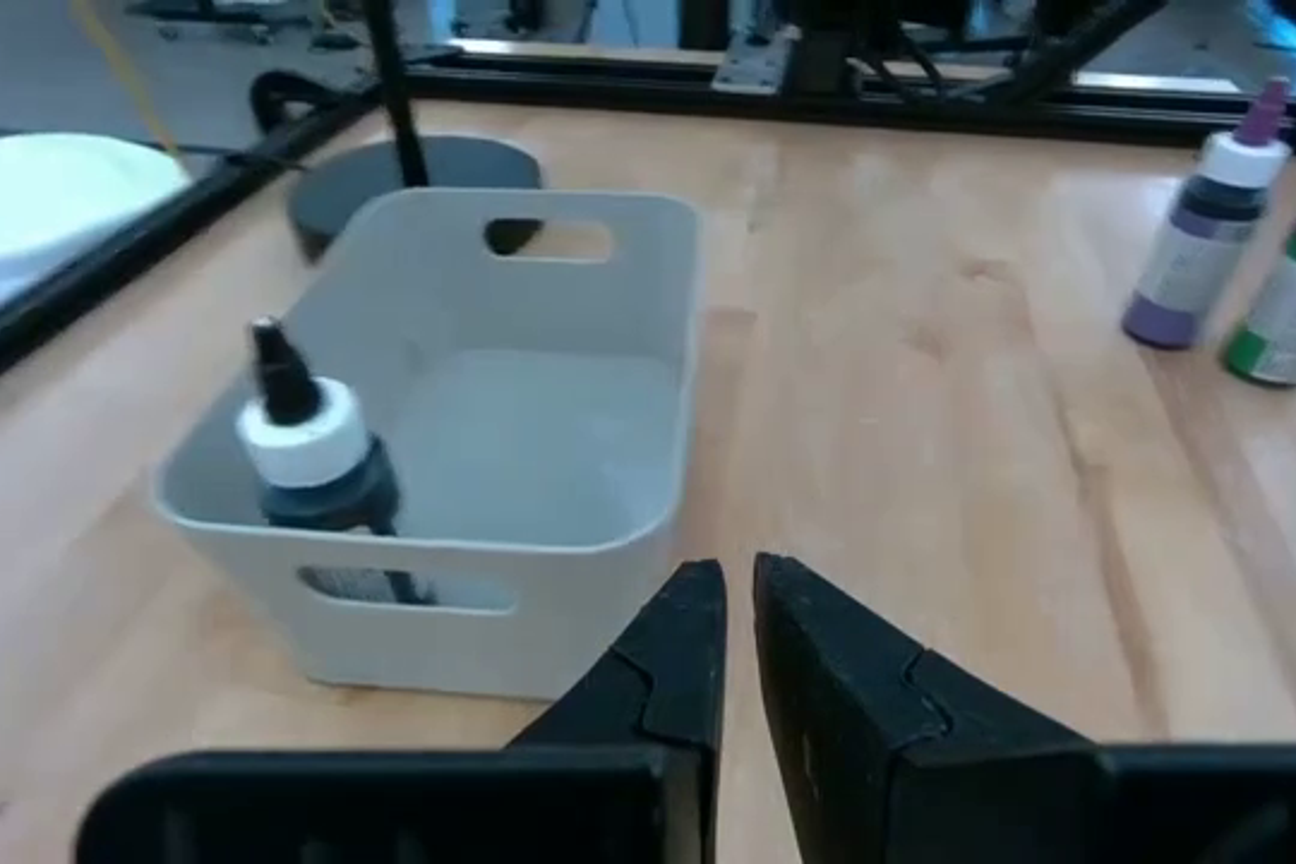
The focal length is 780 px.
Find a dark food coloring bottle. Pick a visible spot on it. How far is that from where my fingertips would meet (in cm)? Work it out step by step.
Where the fingertips would meet: pixel (731, 577), depth ≈ 11.0 cm
Dark food coloring bottle: pixel (1220, 202), depth ≈ 33.2 cm
Ahead = object depth - fingertip depth = 33.2 - 11.0 = 22.2 cm
Right of the fingertips ≈ 23.2 cm
Down from the fingertips ≈ -12.2 cm
Distance = sqrt(ahead^2 + right^2 + down^2) = sqrt(22.2^2 + 23.2^2 + (-12.2)^2) = 34.3 cm
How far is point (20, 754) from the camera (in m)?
0.227
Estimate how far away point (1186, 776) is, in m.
0.034
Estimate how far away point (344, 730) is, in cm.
23.3
